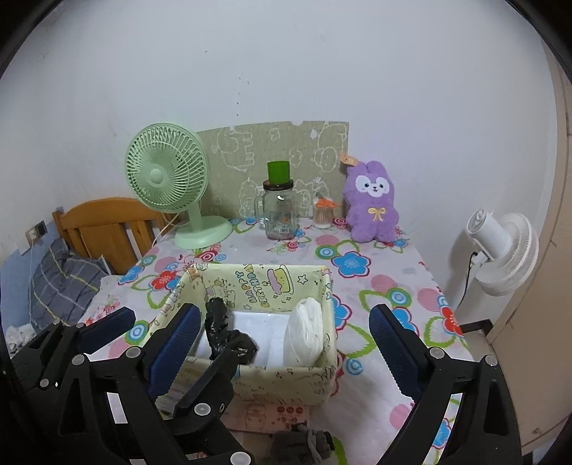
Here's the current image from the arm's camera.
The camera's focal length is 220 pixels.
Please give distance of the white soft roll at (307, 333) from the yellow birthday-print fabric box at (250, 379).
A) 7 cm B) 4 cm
A) 7 cm
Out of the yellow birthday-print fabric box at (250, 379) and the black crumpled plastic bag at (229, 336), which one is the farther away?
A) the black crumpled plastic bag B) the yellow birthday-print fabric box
A) the black crumpled plastic bag
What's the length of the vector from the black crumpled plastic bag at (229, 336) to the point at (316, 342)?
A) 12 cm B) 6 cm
A) 12 cm
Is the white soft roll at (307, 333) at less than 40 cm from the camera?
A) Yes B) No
A) Yes
